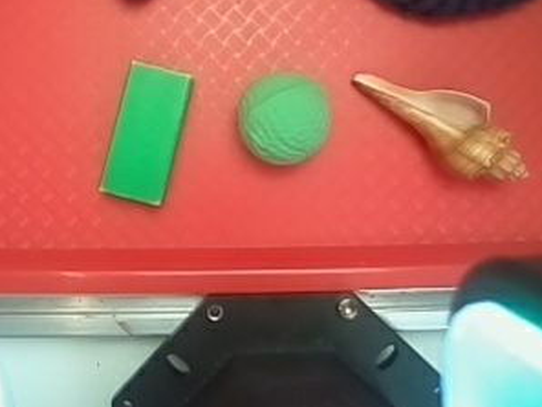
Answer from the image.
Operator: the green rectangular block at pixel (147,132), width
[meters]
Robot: about 0.029m
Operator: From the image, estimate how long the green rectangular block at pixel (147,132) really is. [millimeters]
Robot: about 62mm
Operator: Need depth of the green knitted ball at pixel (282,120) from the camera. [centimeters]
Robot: about 25.4cm
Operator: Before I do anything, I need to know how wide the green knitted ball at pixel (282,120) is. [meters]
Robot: about 0.039m
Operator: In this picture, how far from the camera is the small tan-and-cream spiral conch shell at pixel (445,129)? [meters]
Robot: about 0.271m
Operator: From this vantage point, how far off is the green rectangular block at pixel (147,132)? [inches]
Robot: about 10.9in
